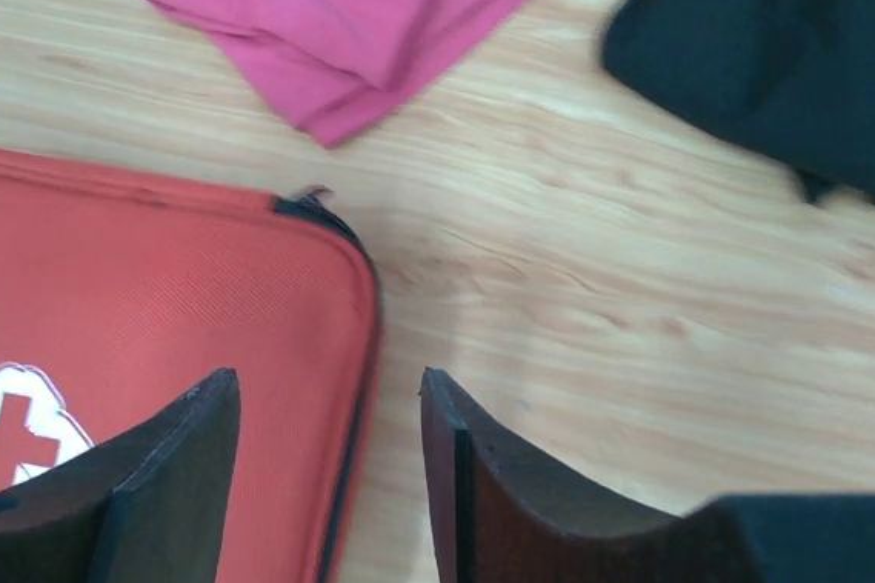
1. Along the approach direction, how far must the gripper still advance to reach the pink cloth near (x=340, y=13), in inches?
approx. 10 inches
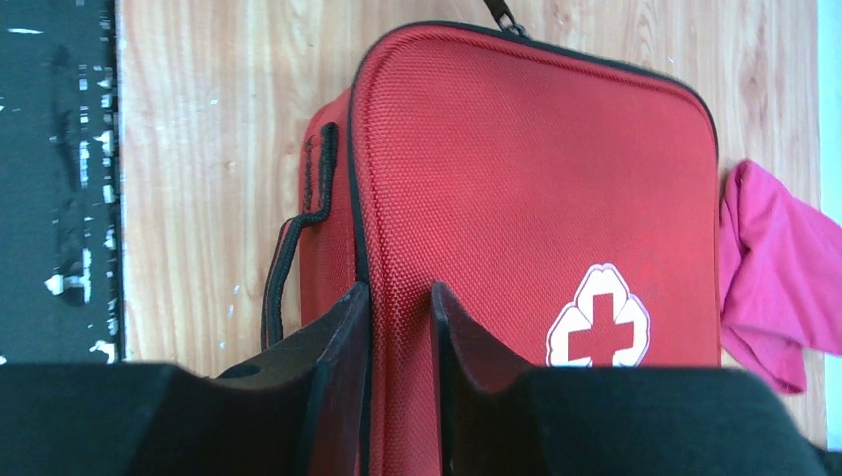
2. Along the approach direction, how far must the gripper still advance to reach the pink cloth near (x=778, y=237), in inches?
approx. 7 inches
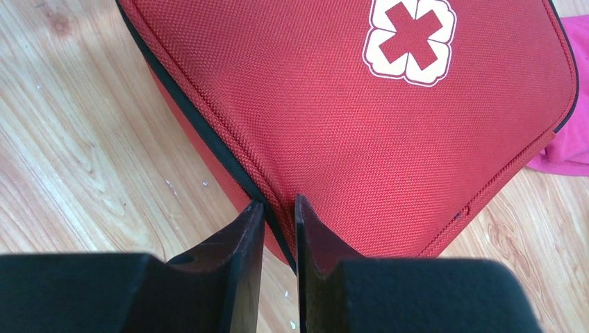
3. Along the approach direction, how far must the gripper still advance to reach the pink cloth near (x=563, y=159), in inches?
approx. 5 inches
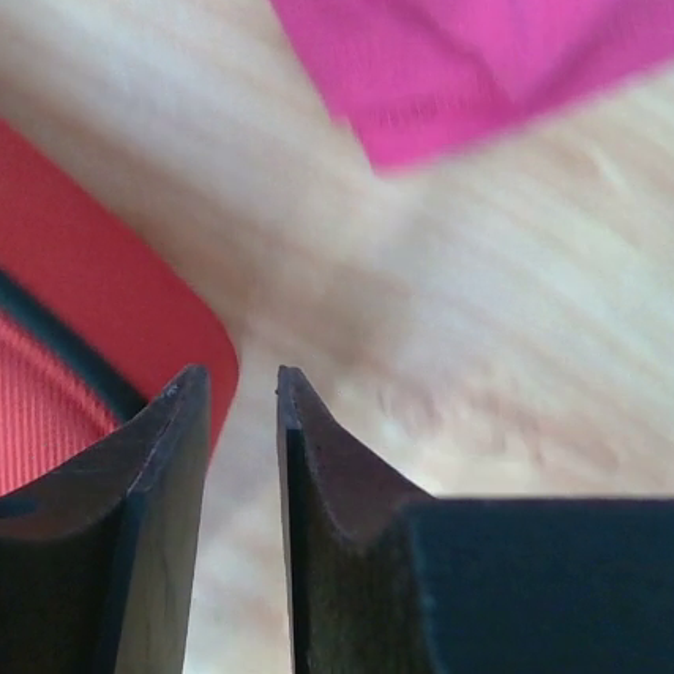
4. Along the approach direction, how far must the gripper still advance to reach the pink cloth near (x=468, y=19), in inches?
approx. 3 inches
